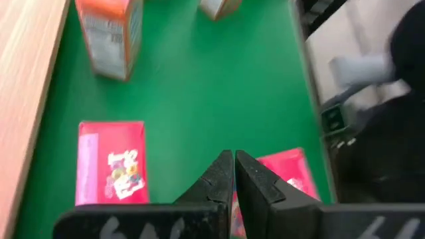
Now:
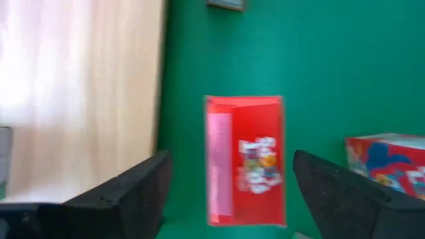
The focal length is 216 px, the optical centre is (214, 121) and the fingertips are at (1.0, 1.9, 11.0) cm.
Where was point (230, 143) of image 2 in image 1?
[98, 157]
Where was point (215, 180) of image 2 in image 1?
[83, 191]
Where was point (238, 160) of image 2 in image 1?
[107, 171]
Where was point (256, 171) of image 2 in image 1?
[121, 179]
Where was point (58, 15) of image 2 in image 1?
out of view
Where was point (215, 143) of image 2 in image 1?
[85, 157]
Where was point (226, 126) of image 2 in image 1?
[96, 143]
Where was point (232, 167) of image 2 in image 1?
[100, 177]
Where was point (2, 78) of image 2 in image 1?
out of view
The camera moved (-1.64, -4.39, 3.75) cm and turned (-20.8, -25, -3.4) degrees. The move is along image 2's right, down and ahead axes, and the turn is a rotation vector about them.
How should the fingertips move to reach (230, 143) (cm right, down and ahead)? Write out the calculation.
Match in image 1: (98, 157)
Lens distortion: small
Without the rotation = (98, 157) rotated by (20.8, 25, 3.4) degrees = (203, 73)
Disparity in y = 73 - 143 = -70 px
Pixels from centre = 73 - 121 = -48 px
Depth = (focal length · move down - pixels from centre · move ahead) / disparity = (216 · (-4.39) - (-48) · 3.75) / (-70) = (-948.24 - (-180)) / (-70) = -768.24 / (-70) = 11.0 cm
Right of the camera = (x - centre x) · depth / focal length = (230 - 214) · 11.0 / 216 = 0.8 cm
Down from the camera = (y - centre y) · depth / focal length = (143 - 121) · 11.0 / 216 = 1.1 cm
Offset = (right, down, depth) - fingertips = (0.8, 1.1, 11.0) - (1.0, 1.9, 11.0) = (-0.2, -0.8, 0.0) cm
Between the fingers? yes
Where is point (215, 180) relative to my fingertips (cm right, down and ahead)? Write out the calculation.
Match in image 1: (83, 191)
Lens distortion: small
Without the rotation = (83, 191) rotated by (20.8, 25, 3.4) degrees = (193, 101)
Disparity in y = 101 - 180 = -79 px
Pixels from centre = 101 - 121 = -20 px
Depth = (focal length · move down - pixels from centre · move ahead) / disparity = (216 · (-4.39) - (-20) · 3.75) / (-79) = (-948.24 - (-75)) / (-79) = -873.24 / (-79) = 11.1 cm
Right of the camera = (x - centre x) · depth / focal length = (215 - 214) · 11.1 / 216 = 0.1 cm
Down from the camera = (y - centre y) · depth / focal length = (180 - 121) · 11.1 / 216 = 3.0 cm
Offset = (right, down, depth) - fingertips = (0.1, 3.0, 11.1) - (1.0, 1.9, 11.0) = (-0.9, 1.1, 0.1) cm
Between the fingers? maybe
